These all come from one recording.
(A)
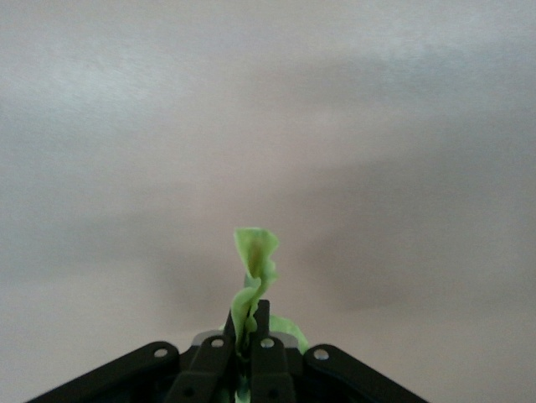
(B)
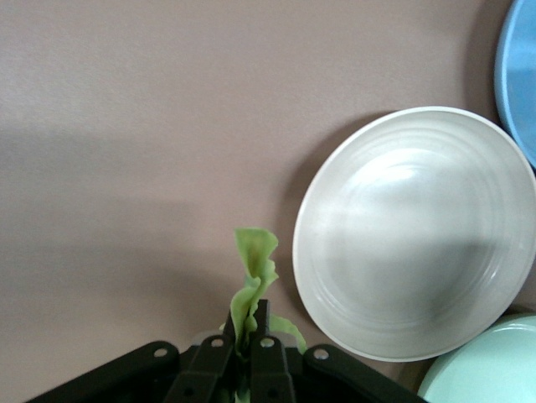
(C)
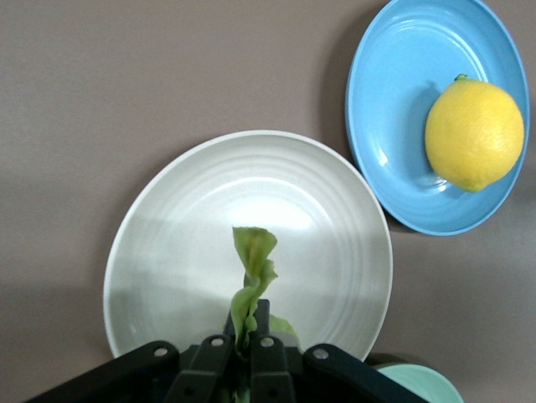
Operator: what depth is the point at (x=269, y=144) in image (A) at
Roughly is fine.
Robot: Around 25 cm.
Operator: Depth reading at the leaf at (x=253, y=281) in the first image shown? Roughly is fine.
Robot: Around 14 cm.
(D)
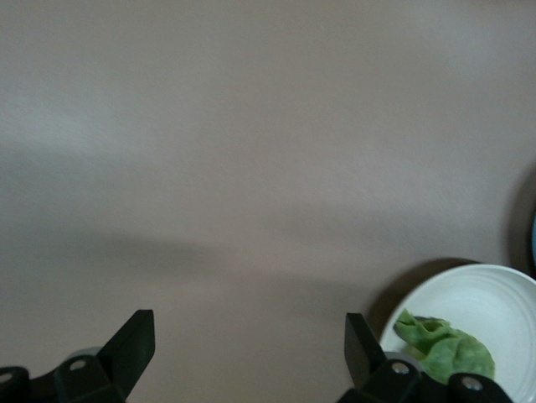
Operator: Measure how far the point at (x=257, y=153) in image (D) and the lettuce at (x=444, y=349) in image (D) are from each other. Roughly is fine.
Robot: Around 26 cm.
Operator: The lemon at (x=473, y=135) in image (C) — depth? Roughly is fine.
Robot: Around 23 cm.
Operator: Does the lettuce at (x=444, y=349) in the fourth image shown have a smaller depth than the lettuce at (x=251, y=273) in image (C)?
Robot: No.
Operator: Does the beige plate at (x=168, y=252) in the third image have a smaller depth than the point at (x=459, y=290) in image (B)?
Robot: Yes.
